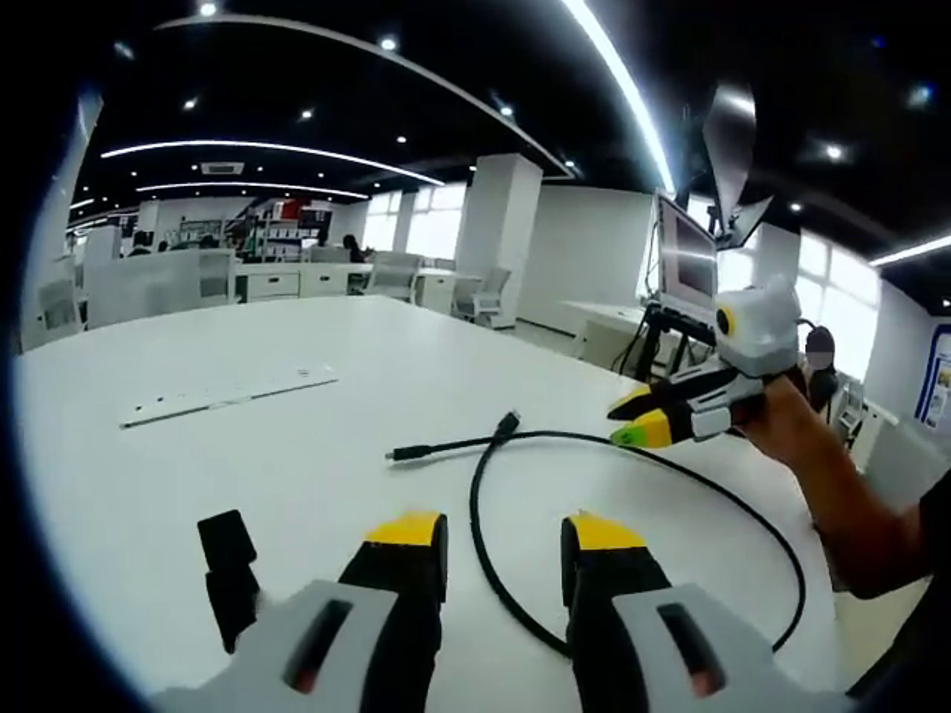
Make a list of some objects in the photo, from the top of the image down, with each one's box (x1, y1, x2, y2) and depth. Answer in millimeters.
1. computer monitor: [657, 195, 716, 322]; 575 mm
2. office chair: [361, 253, 423, 303]; 2333 mm
3. white desk: [236, 263, 481, 313]; 1610 mm
4. office chair: [455, 267, 511, 325]; 3255 mm
5. white drawer cabinet: [247, 273, 300, 302]; 1569 mm
6. white drawer cabinet: [416, 275, 456, 315]; 2833 mm
7. white desk: [562, 302, 681, 376]; 2296 mm

